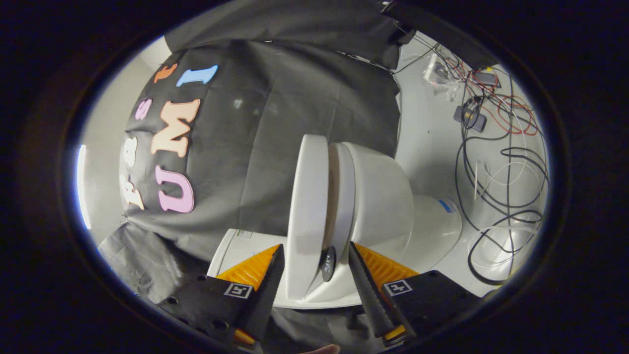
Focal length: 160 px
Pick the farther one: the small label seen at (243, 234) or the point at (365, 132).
the point at (365, 132)
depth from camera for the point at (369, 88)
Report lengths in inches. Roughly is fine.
roughly 26 in
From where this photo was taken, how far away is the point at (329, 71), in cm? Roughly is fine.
roughly 63 cm
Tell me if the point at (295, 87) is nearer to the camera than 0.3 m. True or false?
false
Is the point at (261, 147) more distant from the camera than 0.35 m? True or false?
true
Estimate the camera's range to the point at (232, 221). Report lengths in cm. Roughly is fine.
roughly 74 cm
